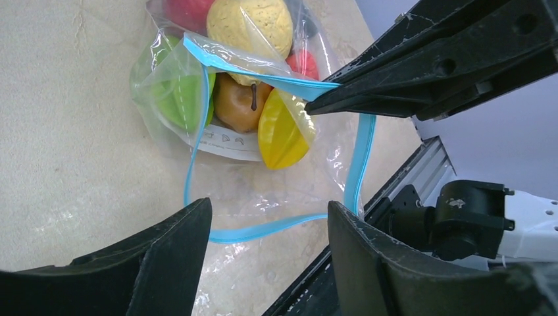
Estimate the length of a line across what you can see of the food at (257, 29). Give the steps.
Actual size ~ 6.8 cm
Edges: (207, 29), (292, 29)
Apparent size = 292 - 207 = 85 px
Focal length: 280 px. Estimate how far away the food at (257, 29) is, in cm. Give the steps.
Distance = focal length * actual size / apparent size = 280 * 6.8 / 85 = 22.4 cm
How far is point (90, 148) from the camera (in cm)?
22.7
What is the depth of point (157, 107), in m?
0.224
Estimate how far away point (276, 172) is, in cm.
33.6
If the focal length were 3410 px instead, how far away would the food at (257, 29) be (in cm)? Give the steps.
Distance = focal length * actual size / apparent size = 3410 * 6.8 / 85 = 272.8 cm
